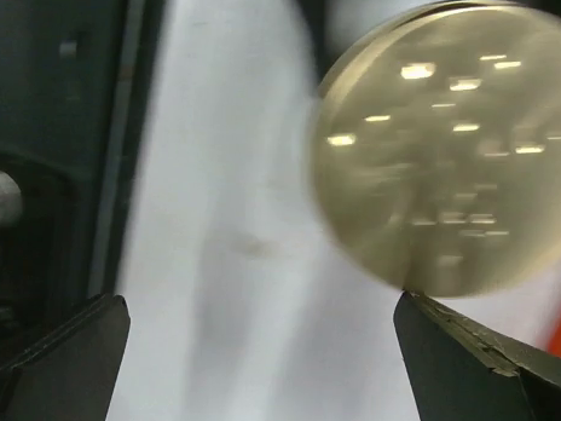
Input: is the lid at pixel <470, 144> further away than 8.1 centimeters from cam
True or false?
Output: True.
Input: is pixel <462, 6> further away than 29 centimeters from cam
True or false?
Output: False.
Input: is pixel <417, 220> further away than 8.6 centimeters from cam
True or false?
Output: True.
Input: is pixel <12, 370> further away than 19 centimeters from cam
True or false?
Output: False.
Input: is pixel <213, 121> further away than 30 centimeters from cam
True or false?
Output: False.
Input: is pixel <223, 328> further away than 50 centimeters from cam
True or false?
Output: False.
